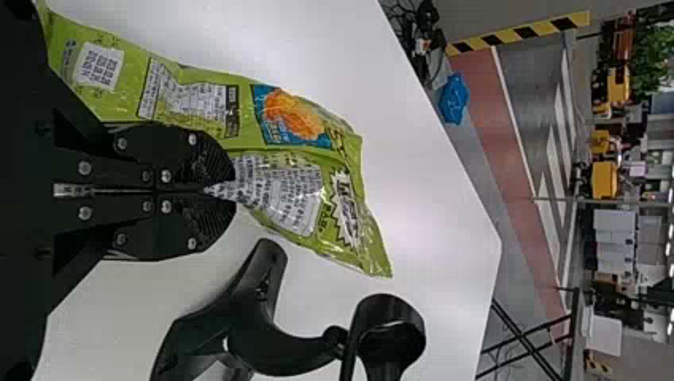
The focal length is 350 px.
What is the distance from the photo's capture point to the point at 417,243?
64.1cm

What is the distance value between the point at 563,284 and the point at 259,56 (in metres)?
8.14

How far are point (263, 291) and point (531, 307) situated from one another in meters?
5.35

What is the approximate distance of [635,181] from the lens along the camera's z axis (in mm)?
9230

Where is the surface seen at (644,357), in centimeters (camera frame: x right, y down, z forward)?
(545.4, 306.0, 620.3)

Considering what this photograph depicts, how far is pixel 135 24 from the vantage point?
10.73 inches

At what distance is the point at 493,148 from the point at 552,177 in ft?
10.36

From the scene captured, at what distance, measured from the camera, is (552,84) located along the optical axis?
17.677 ft

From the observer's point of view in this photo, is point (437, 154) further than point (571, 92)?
No

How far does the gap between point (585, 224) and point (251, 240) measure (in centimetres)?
1011.4

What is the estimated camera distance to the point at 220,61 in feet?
1.08

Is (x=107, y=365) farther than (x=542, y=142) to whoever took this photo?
No

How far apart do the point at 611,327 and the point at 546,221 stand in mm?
3119

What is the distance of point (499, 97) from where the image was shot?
330.6 cm

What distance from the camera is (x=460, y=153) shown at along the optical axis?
101.80 inches

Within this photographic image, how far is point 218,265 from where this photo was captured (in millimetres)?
341

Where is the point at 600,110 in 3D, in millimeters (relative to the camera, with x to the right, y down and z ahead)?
(6524, -1998, 8666)

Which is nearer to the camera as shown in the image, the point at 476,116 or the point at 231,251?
the point at 231,251

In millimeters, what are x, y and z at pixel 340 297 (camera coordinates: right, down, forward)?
(-2, 151, 478)

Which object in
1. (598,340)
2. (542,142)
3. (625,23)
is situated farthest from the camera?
(625,23)

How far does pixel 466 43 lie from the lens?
2191 millimetres

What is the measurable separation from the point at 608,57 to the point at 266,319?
10.69 meters

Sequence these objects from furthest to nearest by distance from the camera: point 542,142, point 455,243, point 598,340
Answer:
point 598,340, point 542,142, point 455,243
